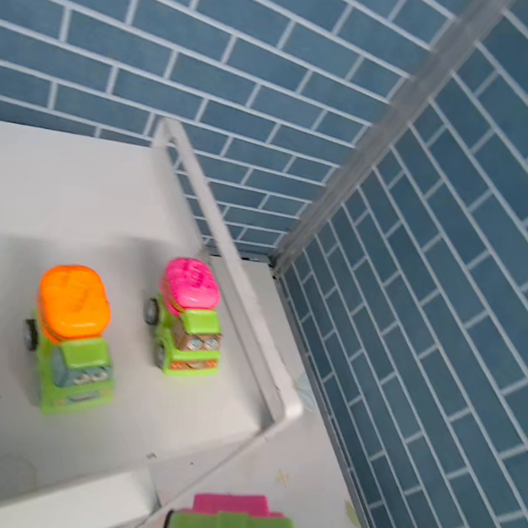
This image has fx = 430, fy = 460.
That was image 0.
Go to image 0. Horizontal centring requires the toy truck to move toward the right.
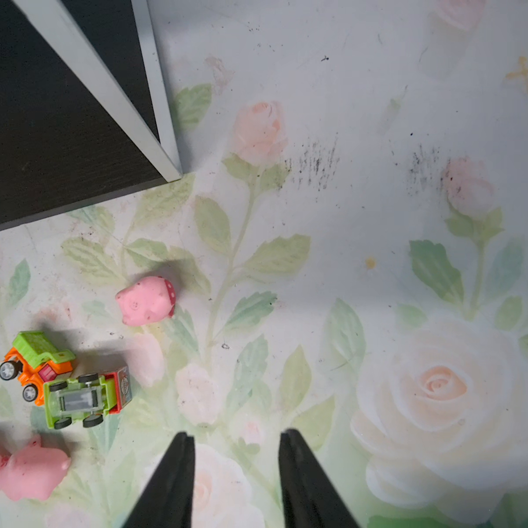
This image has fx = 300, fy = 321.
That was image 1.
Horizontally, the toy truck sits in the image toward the left.
